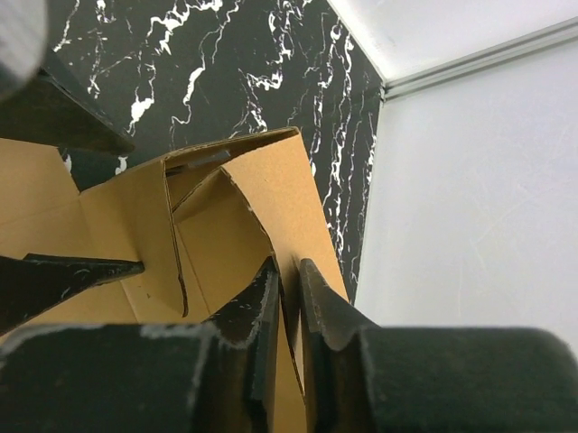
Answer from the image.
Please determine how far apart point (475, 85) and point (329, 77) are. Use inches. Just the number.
11.2
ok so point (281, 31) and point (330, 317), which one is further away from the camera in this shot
point (281, 31)
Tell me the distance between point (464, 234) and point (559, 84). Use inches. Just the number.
10.6
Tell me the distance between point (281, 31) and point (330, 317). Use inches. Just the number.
18.1
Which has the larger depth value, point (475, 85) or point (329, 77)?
point (475, 85)
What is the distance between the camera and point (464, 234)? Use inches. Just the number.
21.3
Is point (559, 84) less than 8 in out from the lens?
nope
